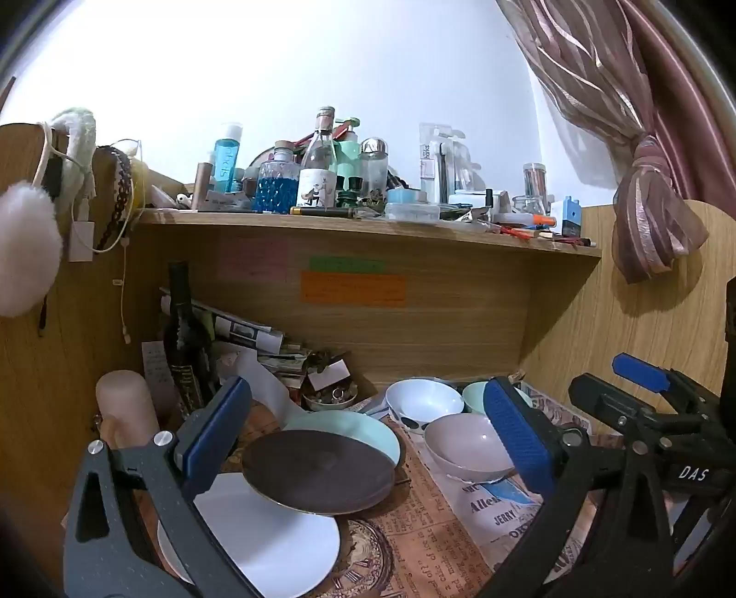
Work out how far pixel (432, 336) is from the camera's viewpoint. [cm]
59.5 centimetres.
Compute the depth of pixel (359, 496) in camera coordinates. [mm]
268 millimetres.
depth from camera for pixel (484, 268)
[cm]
58.4 centimetres.
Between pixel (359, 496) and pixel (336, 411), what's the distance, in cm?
21.3 centimetres.
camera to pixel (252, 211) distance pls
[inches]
12.7 inches.
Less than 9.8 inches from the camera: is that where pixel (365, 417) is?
No.
